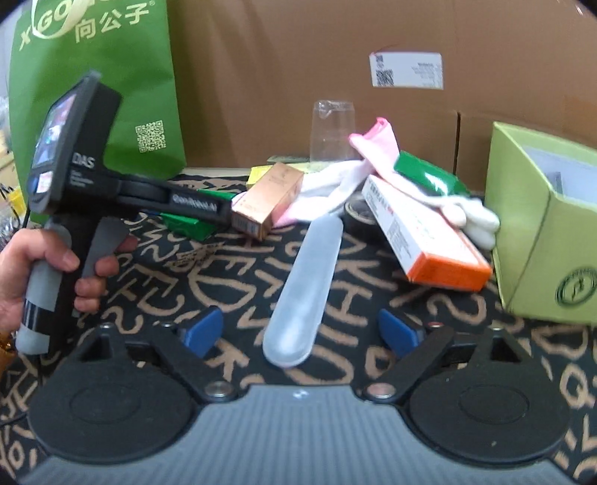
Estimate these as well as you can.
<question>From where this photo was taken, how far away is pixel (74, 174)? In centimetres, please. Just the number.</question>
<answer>11.7</answer>
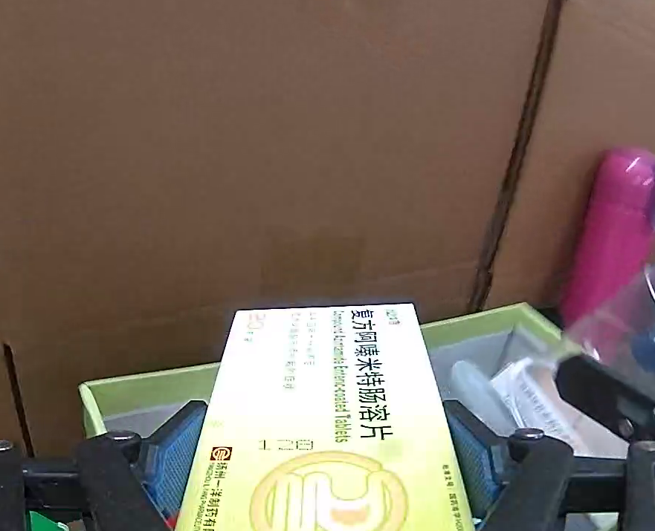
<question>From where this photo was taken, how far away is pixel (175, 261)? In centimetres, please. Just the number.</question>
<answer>26.6</answer>
